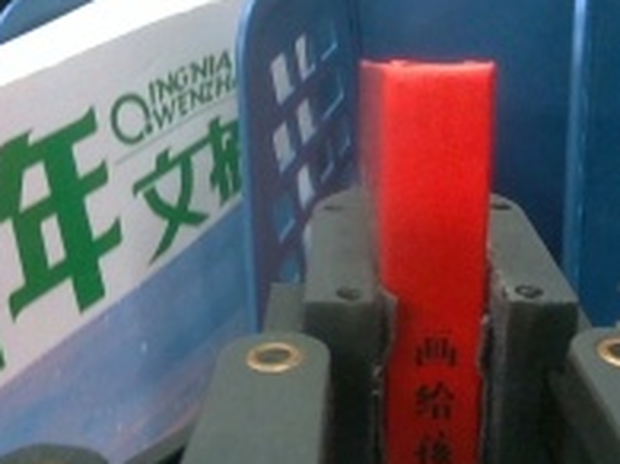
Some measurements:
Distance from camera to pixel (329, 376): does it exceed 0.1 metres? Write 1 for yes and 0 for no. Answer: 0
